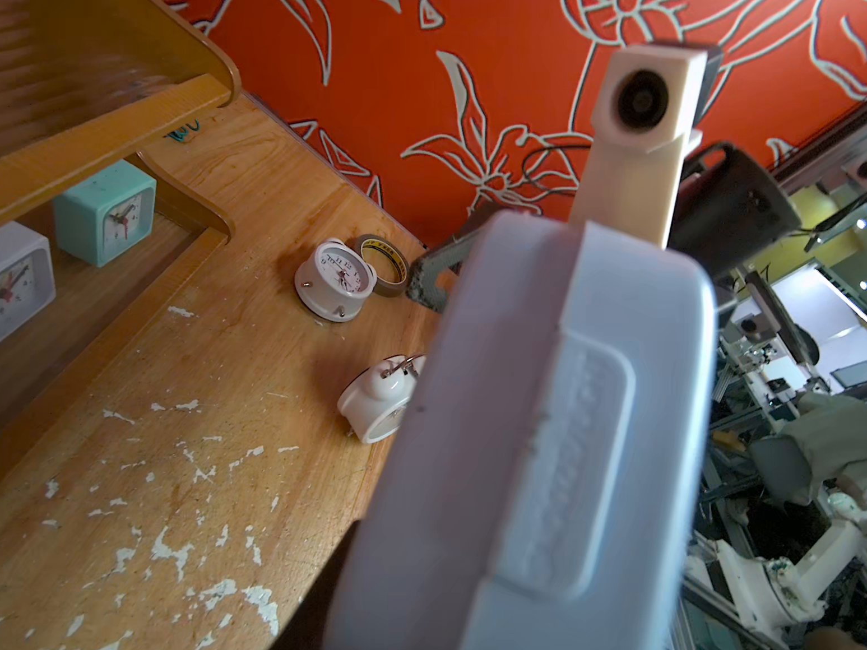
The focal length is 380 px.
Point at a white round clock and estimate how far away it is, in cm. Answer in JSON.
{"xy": [335, 278], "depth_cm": 45.4}
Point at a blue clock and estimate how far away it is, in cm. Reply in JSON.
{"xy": [103, 213], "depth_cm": 27.4}
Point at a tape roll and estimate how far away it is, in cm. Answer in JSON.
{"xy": [369, 241], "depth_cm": 58.2}
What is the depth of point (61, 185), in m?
0.186
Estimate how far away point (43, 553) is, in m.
0.223
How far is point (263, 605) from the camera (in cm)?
27.8
